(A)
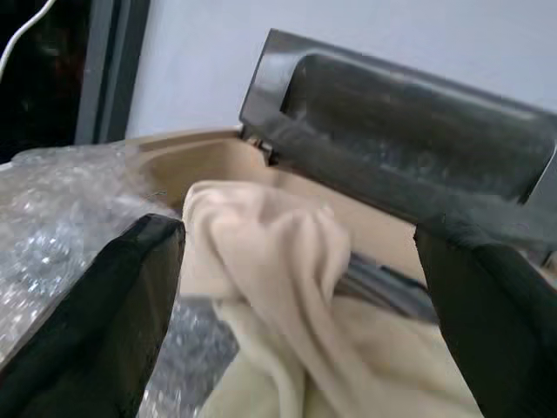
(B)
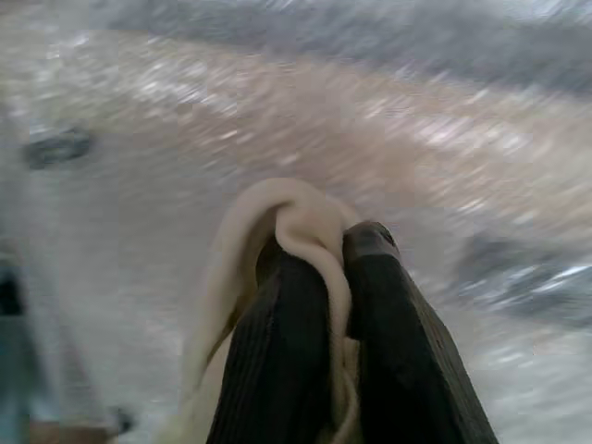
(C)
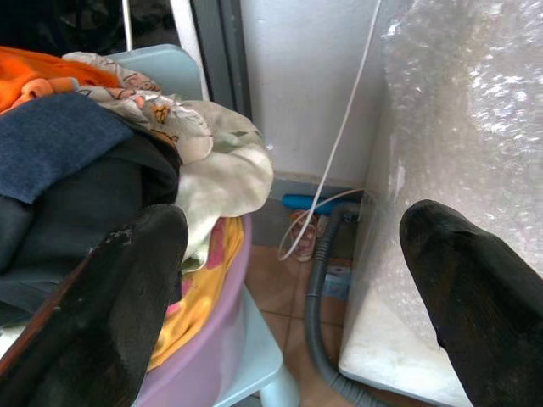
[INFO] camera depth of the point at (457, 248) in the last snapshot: 7.4 centimetres
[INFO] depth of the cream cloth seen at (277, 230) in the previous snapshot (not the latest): 7.5 centimetres
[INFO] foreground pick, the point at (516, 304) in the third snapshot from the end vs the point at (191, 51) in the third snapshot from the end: The point at (516, 304) in the third snapshot from the end
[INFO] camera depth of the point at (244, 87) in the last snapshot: 82.0 centimetres
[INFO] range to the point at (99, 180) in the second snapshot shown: 22.9 centimetres
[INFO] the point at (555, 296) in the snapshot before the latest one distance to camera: 18.4 centimetres
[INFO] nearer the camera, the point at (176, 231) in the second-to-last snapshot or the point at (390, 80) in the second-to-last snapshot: The point at (390, 80) in the second-to-last snapshot
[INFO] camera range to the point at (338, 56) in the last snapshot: 74.2 centimetres
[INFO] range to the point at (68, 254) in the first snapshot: 17.7 centimetres
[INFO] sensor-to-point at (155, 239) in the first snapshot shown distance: 7.9 centimetres
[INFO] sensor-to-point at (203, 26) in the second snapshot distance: 17.7 centimetres
